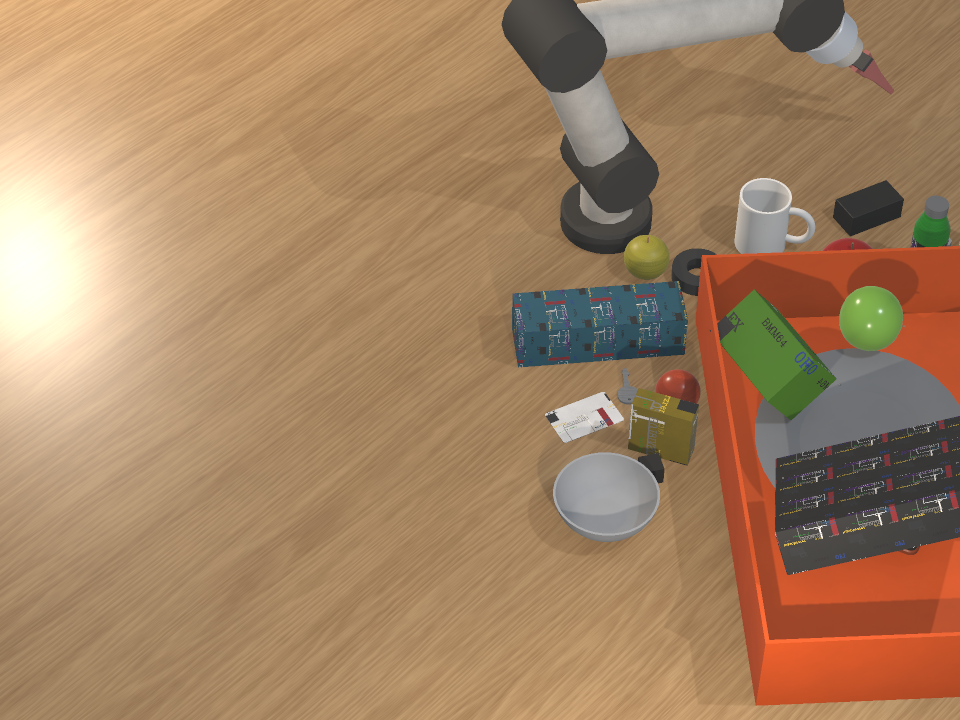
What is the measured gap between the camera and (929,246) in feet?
9.878

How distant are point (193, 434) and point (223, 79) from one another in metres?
0.673

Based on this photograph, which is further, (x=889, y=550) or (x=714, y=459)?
(x=714, y=459)

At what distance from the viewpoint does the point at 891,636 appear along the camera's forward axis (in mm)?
2553

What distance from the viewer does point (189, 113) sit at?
331.0 centimetres

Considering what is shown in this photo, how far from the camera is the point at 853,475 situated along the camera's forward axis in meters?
2.628

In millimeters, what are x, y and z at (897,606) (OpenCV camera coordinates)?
(488, 288, 2725)

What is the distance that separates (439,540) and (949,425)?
24.24 inches

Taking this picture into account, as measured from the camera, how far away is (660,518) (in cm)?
281.7

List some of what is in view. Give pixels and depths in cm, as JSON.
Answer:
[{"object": "ball", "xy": [679, 385], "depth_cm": 289.0}]

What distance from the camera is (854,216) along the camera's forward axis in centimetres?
311.9

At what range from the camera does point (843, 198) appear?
314.3 cm

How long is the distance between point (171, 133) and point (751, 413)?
0.936 meters

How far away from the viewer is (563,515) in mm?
2762

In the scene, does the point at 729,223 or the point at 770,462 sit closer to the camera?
the point at 770,462

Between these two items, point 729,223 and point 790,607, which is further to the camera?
point 729,223

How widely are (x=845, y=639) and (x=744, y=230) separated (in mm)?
721

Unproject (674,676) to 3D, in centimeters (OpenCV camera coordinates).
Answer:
(22.2, 36.1, 266.2)
